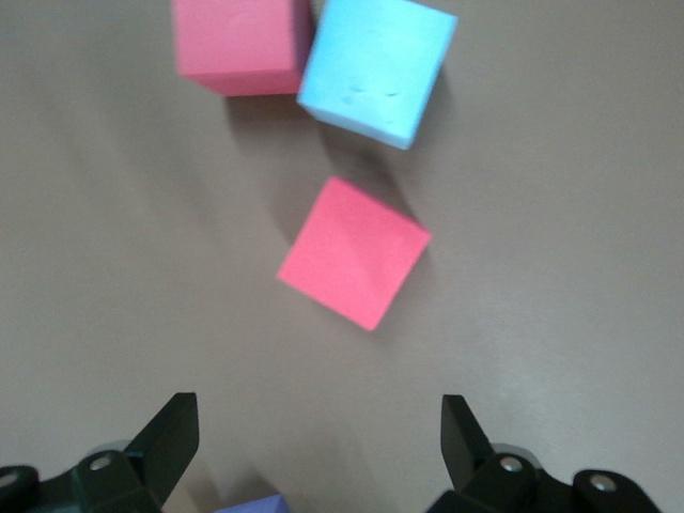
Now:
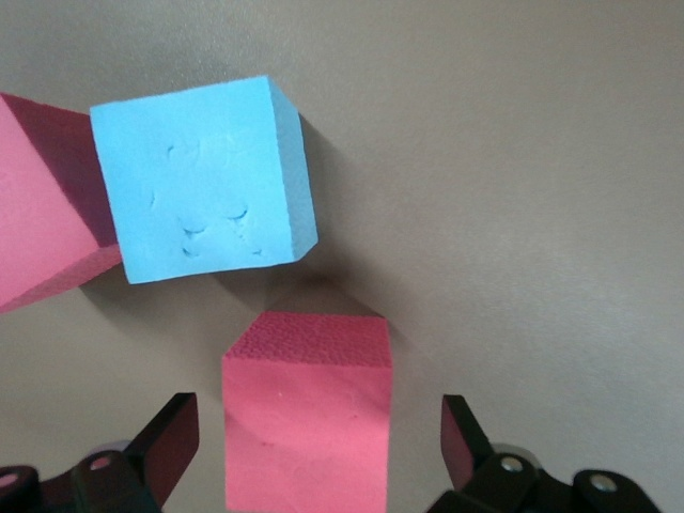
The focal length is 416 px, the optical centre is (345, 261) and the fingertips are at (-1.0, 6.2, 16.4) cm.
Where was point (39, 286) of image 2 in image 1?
[235, 74]
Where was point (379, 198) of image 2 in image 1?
[463, 141]
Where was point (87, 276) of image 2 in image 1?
[258, 88]
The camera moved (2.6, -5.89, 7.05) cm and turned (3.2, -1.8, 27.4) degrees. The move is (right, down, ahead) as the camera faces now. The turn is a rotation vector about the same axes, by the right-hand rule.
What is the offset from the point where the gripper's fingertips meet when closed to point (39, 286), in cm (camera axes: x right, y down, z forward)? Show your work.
Same point in image 1: (235, 74)
Lens distortion: small
Corrected for the turn = (235, 74) rotated by (-3.2, 1.8, -27.4) degrees = (184, 168)
Shift in x = 184 - 39 = 145 px
Pixels from centre = 184 - 345 = -161 px
Depth = (focal length × move right - pixels from centre × move ahead) / shift = (416 × 2.6 - (-161) × 7.05) / 145 = (1081.6 - (-1135.05)) / 145 = 2216.65 / 145 = 15.3 cm
Right of the camera ≈ -11.4 cm
Down from the camera ≈ 1.0 cm
Offset = (right, down, depth) - fingertips = (-11.4, 1.0, 15.3) - (-1.0, 6.2, 16.4) = (-10.4, -5.2, -1.1) cm
Is that point where the fingertips would close? no
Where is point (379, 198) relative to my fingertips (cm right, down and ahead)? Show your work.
Same point in image 1: (463, 141)
Lens distortion: small
Corrected for the turn = (463, 141) rotated by (-3.2, 1.8, -27.4) degrees = (412, 121)
Shift in y = 121 - 198 = -77 px
Pixels from centre = 121 - 261 = -140 px
Depth = (focal length × move down - pixels from centre × move ahead) / shift = (416 × (-5.89) - (-140) × 7.05) / (-77) = (-2450.24 - (-987)) / (-77) = -1463.24 / (-77) = 19.0 cm
Right of the camera = (x - centre x) × depth / focal length = (379 - 345) × 19.0 / 416 = 1.6 cm
Down from the camera = (y - centre y) × depth / focal length = (198 - 261) × 19.0 / 416 = -2.9 cm
Offset = (right, down, depth) - fingertips = (1.6, -2.9, 19.0) - (-1.0, 6.2, 16.4) = (2.6, -9.1, 2.6) cm
Is that point where the fingertips would close? no
